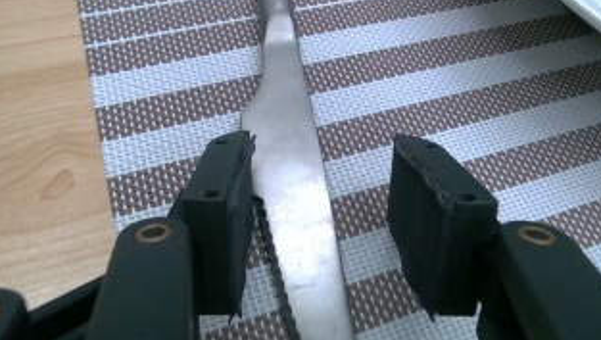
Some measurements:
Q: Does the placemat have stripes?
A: Yes, the placemat has stripes.
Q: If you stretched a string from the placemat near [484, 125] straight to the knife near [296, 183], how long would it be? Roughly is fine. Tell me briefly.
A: From the placemat near [484, 125] to the knife near [296, 183] it is 7 cm.
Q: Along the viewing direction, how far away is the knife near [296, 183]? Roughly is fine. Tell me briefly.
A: From the viewpoint of this photo, the knife near [296, 183] is 10 cm away.
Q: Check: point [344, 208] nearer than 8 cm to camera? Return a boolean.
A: false
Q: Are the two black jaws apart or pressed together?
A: Apart
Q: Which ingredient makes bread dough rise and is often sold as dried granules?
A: Yeast
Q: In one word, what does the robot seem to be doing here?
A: Grasping
